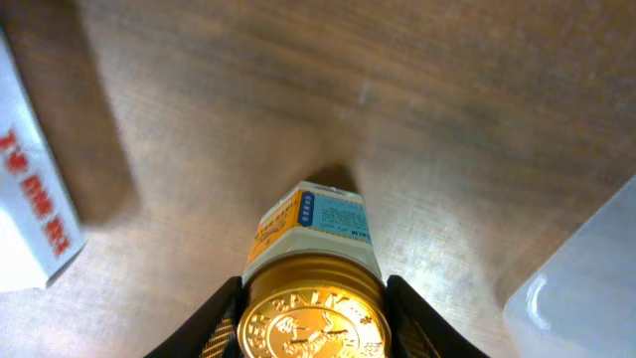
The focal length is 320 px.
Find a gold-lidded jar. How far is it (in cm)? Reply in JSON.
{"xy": [312, 316], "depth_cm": 7.5}
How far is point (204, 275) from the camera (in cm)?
14.3
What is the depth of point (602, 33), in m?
0.093
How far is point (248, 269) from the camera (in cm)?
8.7
